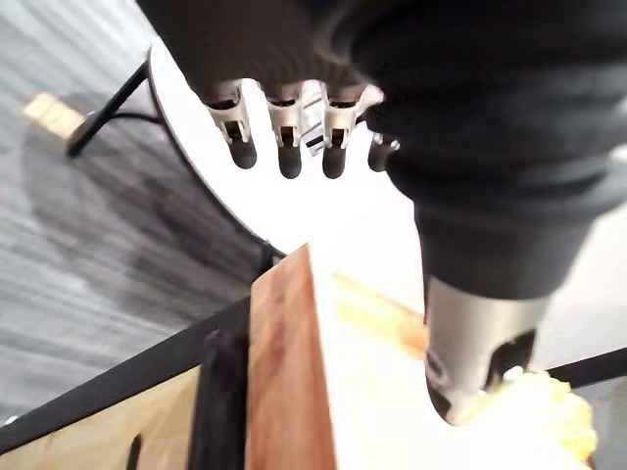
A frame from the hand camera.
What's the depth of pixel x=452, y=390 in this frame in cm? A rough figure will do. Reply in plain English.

Relative to the camera, pixel x=452, y=390 sits at a depth of 9 cm.

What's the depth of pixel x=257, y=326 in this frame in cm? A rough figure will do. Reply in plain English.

Relative to the camera, pixel x=257, y=326 sits at a depth of 23 cm.

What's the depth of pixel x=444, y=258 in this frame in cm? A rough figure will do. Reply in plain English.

Relative to the camera, pixel x=444, y=258 sits at a depth of 7 cm.

